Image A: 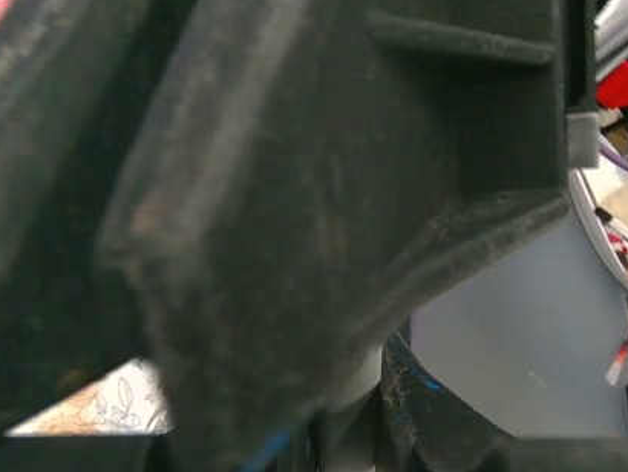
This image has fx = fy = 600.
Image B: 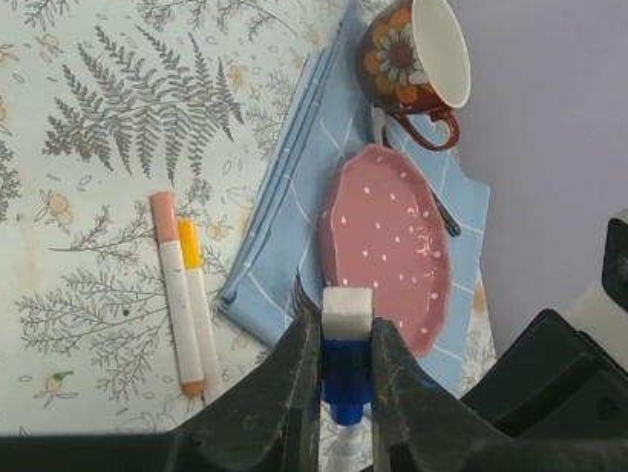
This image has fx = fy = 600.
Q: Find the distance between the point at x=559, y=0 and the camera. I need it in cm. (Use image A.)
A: 8.5
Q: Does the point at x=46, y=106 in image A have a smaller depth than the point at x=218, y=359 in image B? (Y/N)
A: Y
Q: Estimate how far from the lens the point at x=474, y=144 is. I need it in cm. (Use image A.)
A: 9.0
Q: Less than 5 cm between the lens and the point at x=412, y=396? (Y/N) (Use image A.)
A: N
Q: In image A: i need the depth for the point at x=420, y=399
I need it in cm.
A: 9.0
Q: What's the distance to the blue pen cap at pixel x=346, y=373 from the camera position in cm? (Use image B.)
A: 14.3
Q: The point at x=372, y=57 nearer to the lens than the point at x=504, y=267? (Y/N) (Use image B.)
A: Y
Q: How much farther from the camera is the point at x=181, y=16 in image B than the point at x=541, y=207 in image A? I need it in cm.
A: 33.4
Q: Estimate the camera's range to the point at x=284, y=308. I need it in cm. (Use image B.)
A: 43.8
